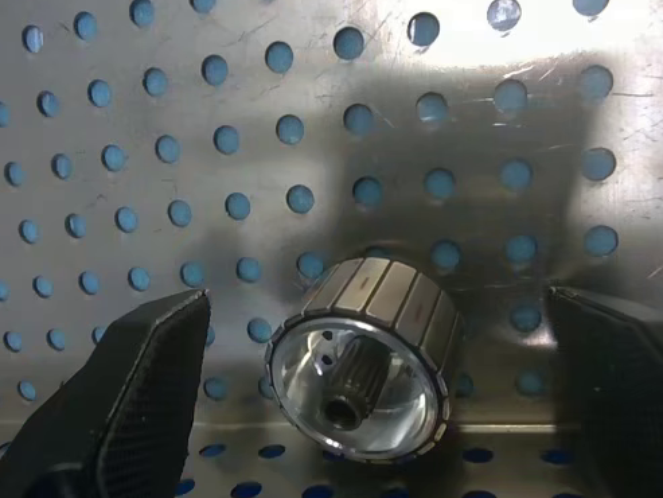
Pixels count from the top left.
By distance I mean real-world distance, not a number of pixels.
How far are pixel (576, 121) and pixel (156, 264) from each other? 0.100 meters
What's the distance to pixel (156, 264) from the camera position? 0.132 meters
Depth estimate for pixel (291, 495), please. 0.107 meters
